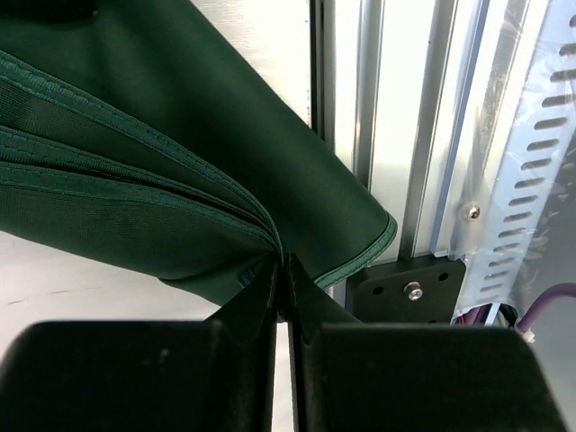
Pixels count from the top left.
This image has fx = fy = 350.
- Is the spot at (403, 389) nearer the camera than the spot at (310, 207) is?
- yes
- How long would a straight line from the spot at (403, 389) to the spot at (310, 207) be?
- roughly 0.119 metres
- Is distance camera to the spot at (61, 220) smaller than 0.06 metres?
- no
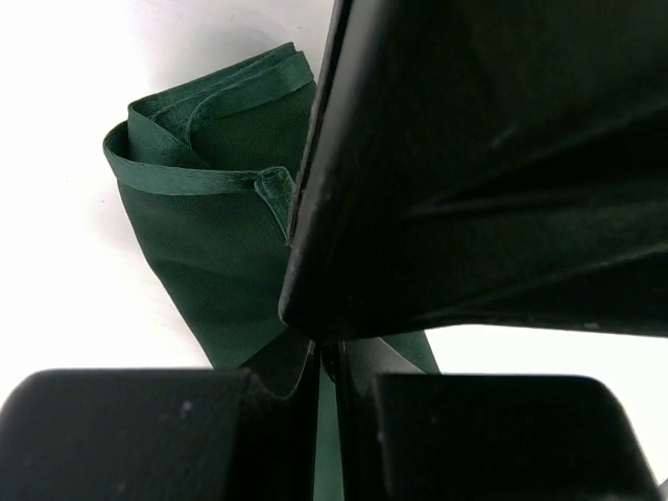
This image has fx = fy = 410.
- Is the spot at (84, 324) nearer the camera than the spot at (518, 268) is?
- no
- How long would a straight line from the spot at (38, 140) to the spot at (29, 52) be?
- roughly 0.028 metres
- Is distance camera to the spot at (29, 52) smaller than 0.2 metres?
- yes
